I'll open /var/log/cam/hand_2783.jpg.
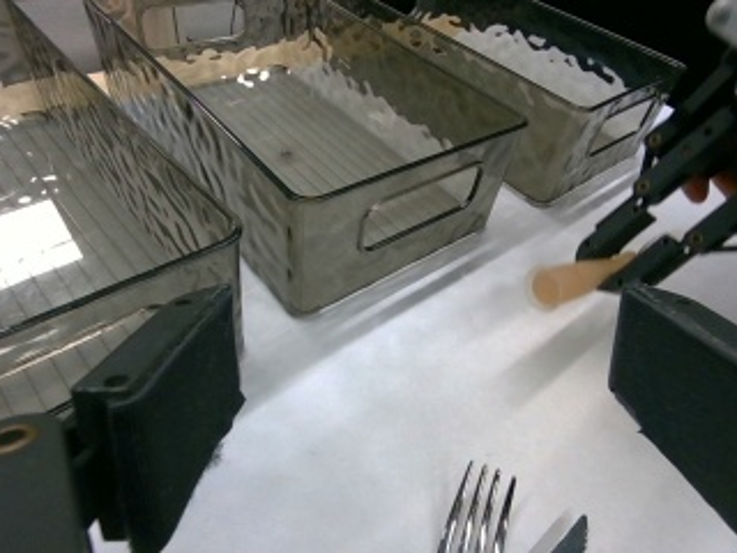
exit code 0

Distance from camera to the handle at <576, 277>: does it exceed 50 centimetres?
no
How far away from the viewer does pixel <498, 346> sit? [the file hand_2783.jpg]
25.9 centimetres
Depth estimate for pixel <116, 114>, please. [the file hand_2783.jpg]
23.4 centimetres
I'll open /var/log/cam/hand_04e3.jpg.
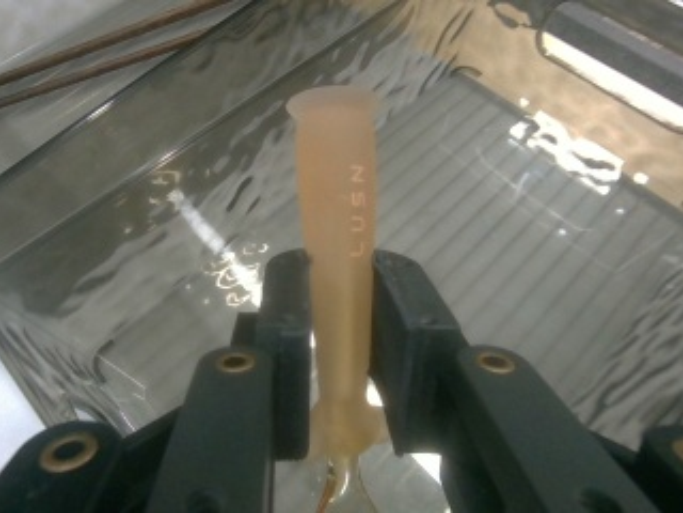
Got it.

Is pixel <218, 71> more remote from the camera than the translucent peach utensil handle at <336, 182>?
yes
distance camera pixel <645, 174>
24.4 centimetres
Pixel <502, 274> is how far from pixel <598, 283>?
4.3 centimetres
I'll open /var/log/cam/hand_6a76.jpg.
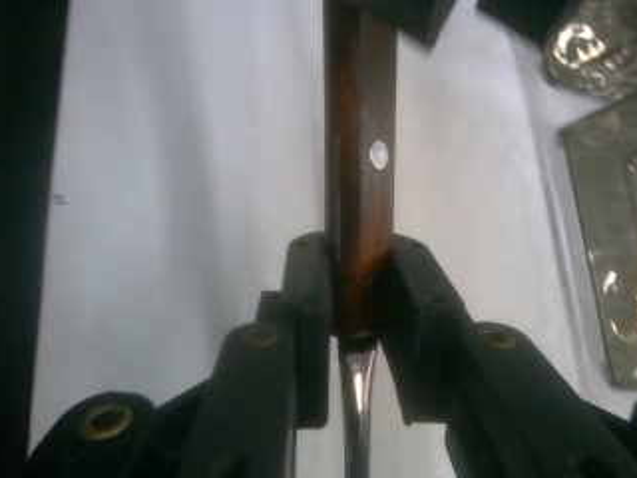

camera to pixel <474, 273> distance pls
19.1 centimetres
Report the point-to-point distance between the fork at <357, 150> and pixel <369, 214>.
1.2 centimetres
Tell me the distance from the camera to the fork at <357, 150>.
7.7 centimetres
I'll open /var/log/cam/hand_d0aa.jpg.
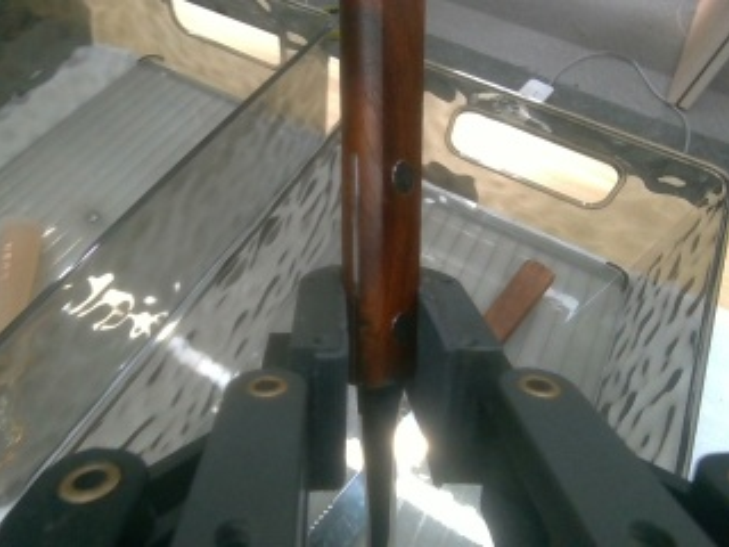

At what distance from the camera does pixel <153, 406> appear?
21.4 centimetres
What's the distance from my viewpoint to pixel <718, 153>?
136.8 centimetres
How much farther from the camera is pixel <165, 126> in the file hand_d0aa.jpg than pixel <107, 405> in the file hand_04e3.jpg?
13.3 centimetres
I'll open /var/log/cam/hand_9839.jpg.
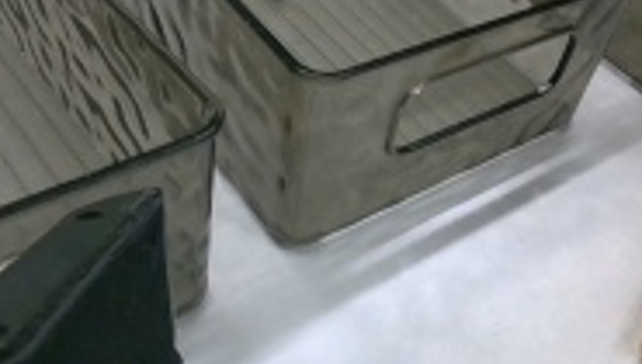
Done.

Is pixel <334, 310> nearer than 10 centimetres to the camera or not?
no
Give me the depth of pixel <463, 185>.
28.7 centimetres
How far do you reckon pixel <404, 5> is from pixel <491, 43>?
13.8 centimetres
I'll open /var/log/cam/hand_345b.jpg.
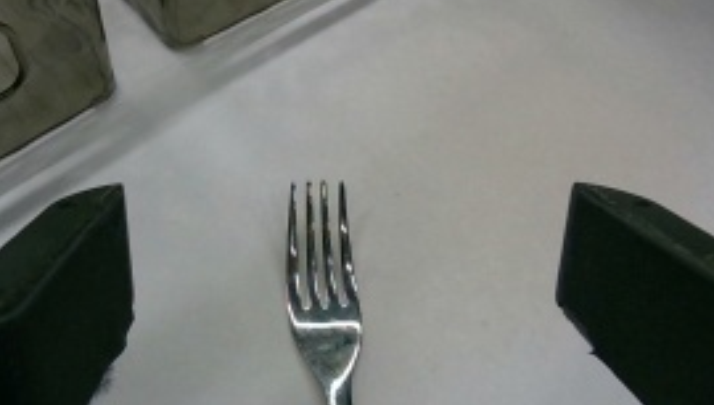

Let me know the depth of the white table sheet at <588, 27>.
29.3 centimetres
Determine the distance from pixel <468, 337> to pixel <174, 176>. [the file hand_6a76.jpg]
10.1 centimetres
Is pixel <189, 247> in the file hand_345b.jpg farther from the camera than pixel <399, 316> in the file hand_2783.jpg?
no
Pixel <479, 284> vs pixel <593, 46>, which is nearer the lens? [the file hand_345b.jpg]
pixel <479, 284>
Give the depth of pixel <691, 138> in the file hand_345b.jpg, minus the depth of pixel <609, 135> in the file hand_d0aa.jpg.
4.6 centimetres
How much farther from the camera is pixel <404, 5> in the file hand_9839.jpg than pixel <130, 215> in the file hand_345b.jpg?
16.3 centimetres
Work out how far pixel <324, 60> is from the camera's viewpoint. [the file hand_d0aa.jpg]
25.6 centimetres
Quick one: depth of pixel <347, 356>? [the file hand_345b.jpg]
19.0 centimetres
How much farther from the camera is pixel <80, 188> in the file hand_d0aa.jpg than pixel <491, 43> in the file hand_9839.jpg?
3.9 centimetres
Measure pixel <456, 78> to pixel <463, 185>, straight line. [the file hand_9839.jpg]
6.2 centimetres
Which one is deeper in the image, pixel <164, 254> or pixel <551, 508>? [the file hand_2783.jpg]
pixel <164, 254>
